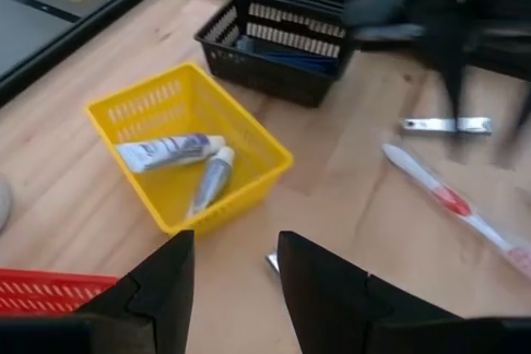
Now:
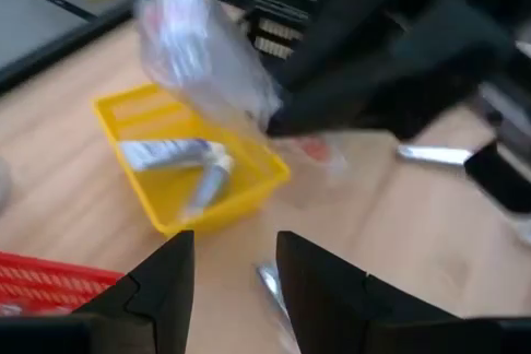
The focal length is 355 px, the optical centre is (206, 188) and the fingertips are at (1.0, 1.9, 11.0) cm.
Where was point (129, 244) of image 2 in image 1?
[136, 248]
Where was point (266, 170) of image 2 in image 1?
[268, 159]
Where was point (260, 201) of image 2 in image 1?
[264, 192]
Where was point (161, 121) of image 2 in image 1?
[157, 119]
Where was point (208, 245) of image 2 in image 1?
[213, 240]
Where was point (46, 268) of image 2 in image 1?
[56, 280]
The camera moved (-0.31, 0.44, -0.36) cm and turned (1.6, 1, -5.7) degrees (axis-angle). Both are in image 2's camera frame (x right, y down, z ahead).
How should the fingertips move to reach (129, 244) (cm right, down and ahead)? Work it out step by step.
Match in image 1: (136, 248)
Lens distortion: small
Corrected for the turn = (136, 248) rotated by (-1.6, -1, 5.7) degrees = (123, 251)
Disparity in y = 251 - 244 = 7 px, too small to triangulate
Depth ~ 29.3 cm
Right of the camera = (x - centre x) * depth / focal length = (129 - 206) * 29.3 / 355 = -6.4 cm
Down from the camera = (y - centre y) * depth / focal length = (244 - 188) * 29.3 / 355 = 4.6 cm
Offset = (right, down, depth) - fingertips = (-6.4, 4.6, 29.3) - (1.0, 1.9, 11.0) = (-7.4, 2.7, 18.3) cm
If I closed now, would that point be between the fingertips? no
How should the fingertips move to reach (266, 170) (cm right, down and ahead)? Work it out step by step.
Match in image 1: (268, 159)
Lens distortion: small
Corrected for the turn = (268, 159) rotated by (-1.6, -1, 5.7) degrees = (264, 175)
Disparity in y = 175 - 170 = 5 px, too small to triangulate
Depth ~ 29.5 cm
Right of the camera = (x - centre x) * depth / focal length = (266 - 206) * 29.5 / 355 = 5.0 cm
Down from the camera = (y - centre y) * depth / focal length = (170 - 188) * 29.5 / 355 = -1.5 cm
Offset = (right, down, depth) - fingertips = (5.0, -1.5, 29.5) - (1.0, 1.9, 11.0) = (4.0, -3.4, 18.5) cm
If I closed now, would that point be between the fingertips? no
